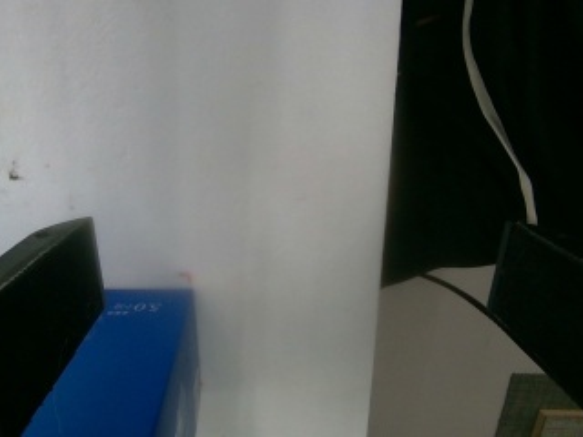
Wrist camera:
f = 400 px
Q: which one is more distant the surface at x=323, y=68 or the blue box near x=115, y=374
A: The surface at x=323, y=68.
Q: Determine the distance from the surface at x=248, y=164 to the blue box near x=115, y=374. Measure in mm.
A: 150 mm.
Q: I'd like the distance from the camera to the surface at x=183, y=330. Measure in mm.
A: 242 mm.
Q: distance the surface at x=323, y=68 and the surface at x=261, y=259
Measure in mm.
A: 137 mm.
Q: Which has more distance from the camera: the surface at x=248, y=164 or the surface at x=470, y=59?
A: The surface at x=470, y=59.
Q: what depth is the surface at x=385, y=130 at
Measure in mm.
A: 271 mm.
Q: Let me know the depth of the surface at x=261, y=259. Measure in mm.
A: 289 mm.
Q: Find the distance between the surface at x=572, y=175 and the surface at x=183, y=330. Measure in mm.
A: 332 mm.
